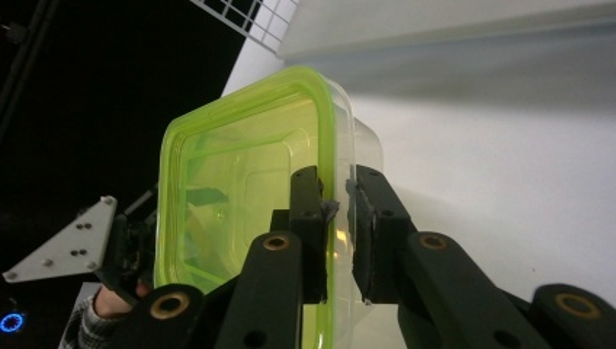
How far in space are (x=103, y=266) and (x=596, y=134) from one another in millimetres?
344

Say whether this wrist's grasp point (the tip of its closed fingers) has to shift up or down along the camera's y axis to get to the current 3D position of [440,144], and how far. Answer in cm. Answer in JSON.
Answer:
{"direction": "up", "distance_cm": 2.4}

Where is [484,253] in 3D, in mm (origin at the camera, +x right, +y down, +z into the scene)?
(84, 38, 149)

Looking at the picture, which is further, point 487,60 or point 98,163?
point 98,163

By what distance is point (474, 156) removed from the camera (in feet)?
0.55

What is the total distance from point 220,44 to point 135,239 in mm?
1030

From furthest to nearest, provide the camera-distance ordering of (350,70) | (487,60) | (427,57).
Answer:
1. (350,70)
2. (427,57)
3. (487,60)

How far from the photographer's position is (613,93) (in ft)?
0.42

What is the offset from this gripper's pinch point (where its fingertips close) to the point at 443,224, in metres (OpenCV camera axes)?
(0.064, 0.021, 0.056)

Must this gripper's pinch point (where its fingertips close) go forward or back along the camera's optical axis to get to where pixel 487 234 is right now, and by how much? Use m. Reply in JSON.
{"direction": "forward", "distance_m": 0.038}

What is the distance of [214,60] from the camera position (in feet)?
3.85

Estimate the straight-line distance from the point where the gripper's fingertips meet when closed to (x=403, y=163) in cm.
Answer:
10.4

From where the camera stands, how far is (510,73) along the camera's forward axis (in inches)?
6.45

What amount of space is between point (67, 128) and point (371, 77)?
111.3 centimetres

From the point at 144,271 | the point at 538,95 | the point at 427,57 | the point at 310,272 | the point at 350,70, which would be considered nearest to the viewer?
the point at 310,272

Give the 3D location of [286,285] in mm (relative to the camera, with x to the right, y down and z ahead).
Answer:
(-4, 22, 61)

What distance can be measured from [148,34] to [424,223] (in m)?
1.16

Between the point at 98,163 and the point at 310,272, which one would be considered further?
the point at 98,163

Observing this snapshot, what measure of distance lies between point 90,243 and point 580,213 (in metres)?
0.33

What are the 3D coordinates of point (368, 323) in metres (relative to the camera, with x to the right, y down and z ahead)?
(0.036, 0.088, 0.186)

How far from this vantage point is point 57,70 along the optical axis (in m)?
0.94

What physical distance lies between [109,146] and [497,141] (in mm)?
1213

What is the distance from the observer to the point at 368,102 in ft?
0.80

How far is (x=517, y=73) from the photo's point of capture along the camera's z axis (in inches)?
6.33

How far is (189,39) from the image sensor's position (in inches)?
43.84

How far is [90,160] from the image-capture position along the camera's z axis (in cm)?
106.5
